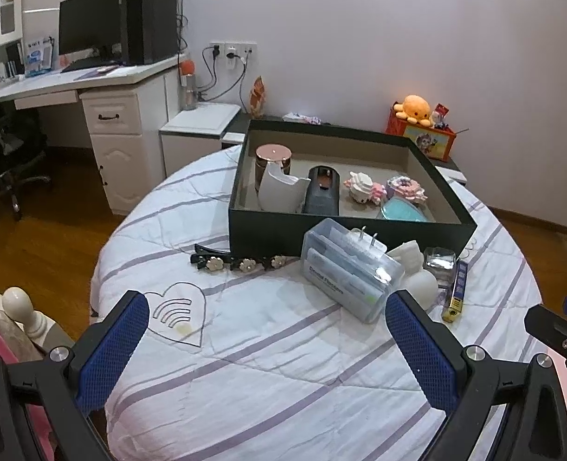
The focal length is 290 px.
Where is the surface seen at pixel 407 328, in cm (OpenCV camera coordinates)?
(4.5, 3.6, 9.3)

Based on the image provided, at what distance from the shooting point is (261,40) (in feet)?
3.917

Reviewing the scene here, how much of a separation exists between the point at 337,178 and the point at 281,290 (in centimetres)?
19.8

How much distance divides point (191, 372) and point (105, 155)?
1243 millimetres

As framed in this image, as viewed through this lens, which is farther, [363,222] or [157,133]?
[157,133]

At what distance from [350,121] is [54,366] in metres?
1.580

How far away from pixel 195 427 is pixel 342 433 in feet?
0.342

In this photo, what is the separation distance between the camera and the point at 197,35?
1.179m

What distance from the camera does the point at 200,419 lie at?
16.5cm

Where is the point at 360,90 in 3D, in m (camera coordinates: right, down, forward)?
(0.413, -0.716, 1.323)

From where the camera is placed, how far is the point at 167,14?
38.17 inches

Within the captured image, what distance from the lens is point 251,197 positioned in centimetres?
36.5

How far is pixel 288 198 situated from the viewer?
0.316 m

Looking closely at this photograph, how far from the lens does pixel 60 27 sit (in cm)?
94.1

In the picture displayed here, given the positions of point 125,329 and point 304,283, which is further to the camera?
point 304,283

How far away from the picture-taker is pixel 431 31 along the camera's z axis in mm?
1047

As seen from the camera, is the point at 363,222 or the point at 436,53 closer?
the point at 363,222
